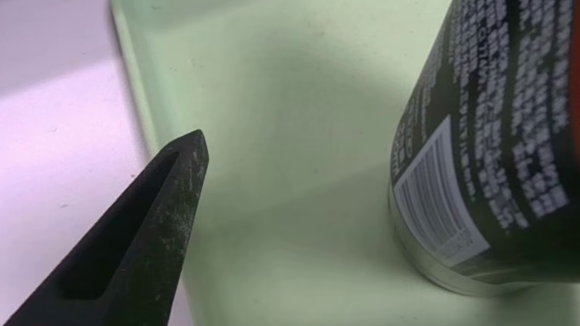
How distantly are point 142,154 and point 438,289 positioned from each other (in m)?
0.095

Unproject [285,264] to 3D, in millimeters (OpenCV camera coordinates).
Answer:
(-1, 27, 134)

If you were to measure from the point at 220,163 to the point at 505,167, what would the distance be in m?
0.102

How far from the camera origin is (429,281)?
0.126 meters

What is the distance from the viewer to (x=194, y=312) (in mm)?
136

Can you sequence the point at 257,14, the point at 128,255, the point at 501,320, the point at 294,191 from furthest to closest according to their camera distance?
the point at 257,14, the point at 294,191, the point at 501,320, the point at 128,255

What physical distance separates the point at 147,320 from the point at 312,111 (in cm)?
8.2

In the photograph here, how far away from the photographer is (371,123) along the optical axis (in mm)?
146

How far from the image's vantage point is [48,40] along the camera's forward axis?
17.9 centimetres

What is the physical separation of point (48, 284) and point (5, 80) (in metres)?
0.119

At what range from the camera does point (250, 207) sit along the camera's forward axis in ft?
0.465

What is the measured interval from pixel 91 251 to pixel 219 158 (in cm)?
6.6

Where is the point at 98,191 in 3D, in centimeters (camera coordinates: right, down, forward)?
(-5.6, 0.8, 15.4)

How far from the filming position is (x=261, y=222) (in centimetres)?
14.0

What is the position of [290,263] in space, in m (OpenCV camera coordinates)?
(0.001, 0.027, 0.134)

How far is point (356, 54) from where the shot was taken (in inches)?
6.12

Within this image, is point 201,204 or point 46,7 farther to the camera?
point 46,7

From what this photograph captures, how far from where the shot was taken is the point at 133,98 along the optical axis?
0.165 m

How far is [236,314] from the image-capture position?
0.432ft

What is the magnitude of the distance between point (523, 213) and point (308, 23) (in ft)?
0.391

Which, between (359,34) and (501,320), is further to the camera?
(359,34)

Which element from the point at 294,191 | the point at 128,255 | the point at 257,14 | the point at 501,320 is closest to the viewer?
the point at 128,255
